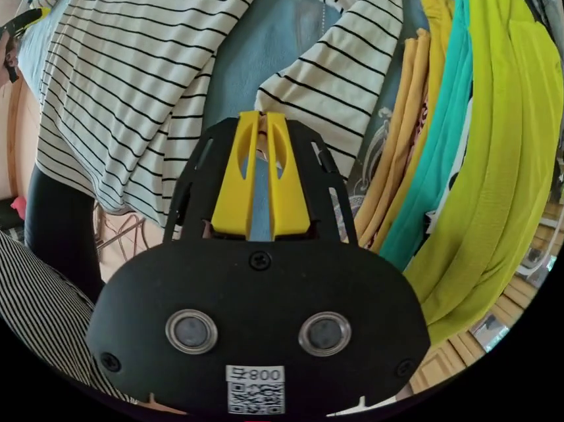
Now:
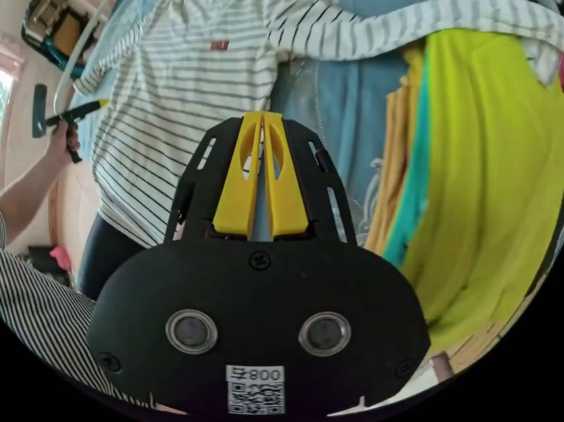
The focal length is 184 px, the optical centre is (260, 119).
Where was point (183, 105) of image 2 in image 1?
[149, 12]
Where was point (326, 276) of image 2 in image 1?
on the gripper
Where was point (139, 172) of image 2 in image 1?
[81, 99]
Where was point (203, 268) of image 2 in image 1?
on the gripper
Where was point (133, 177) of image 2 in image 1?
[74, 106]
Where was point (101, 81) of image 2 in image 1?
out of view
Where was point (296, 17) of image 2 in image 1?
out of view
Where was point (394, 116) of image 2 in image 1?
[411, 63]
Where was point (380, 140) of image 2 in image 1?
[390, 88]
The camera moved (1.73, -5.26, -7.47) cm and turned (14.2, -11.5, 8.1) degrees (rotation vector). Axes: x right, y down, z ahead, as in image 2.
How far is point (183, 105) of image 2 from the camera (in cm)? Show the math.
Same point in image 1: (149, 12)
Lens distortion: too large to triangulate
Depth ≈ 38.3 cm
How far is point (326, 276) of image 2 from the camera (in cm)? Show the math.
Same point in image 1: it moves with the camera, so can't triangulate
Depth ≈ 4.0 cm
